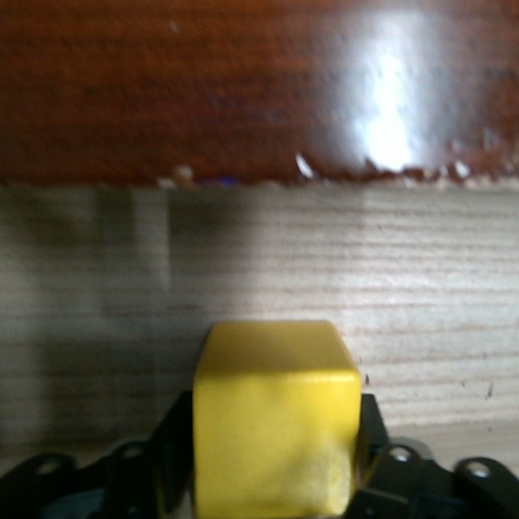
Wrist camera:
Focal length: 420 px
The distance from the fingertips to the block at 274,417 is 1.8 inches.
